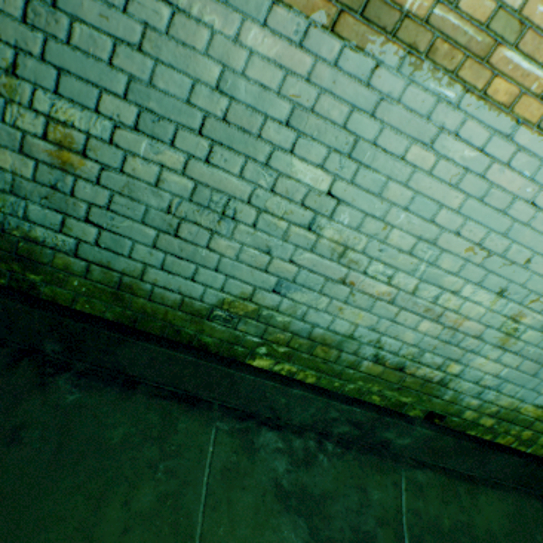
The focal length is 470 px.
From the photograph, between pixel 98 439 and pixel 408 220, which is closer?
pixel 98 439

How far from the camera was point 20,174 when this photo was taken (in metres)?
2.00

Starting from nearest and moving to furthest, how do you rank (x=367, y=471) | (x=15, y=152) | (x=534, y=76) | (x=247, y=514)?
(x=15, y=152)
(x=534, y=76)
(x=247, y=514)
(x=367, y=471)

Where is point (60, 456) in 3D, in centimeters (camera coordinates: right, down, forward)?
(-95, 83, 203)

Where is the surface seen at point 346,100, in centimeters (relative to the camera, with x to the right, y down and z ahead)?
(30, -69, 204)

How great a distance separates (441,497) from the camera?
288 cm

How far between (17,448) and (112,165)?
1.29m

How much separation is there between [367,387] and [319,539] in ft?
2.91

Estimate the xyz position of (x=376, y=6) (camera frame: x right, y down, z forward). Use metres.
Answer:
(0.39, -0.98, 1.89)

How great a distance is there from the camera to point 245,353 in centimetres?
257

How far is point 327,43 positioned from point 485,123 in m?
0.79

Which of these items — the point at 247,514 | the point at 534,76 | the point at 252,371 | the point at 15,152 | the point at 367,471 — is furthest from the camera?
the point at 367,471

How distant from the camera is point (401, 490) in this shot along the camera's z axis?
9.09ft

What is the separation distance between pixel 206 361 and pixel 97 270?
71 centimetres

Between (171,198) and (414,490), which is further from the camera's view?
(414,490)

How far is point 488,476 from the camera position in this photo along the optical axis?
10.5 ft

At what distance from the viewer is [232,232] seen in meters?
2.24

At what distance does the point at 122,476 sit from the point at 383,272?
161 centimetres

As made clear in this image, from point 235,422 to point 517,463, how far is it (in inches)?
80.1

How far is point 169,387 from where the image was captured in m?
2.47

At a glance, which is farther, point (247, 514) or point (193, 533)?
point (247, 514)

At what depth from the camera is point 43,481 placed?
1938mm

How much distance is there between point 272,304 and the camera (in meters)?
2.45
